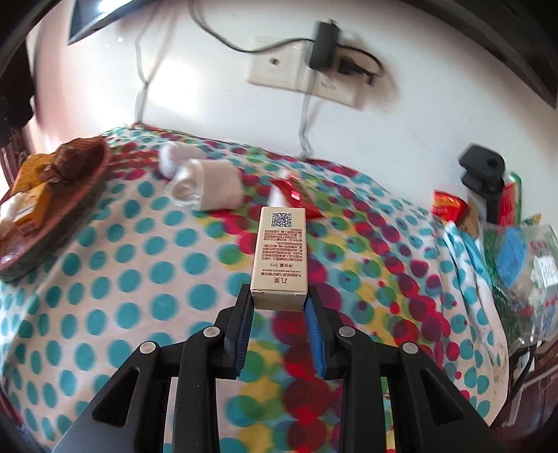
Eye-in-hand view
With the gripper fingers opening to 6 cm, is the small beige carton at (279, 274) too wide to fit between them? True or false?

false

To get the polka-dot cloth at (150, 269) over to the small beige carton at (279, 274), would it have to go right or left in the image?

right

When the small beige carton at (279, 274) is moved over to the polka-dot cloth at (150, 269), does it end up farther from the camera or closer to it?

farther

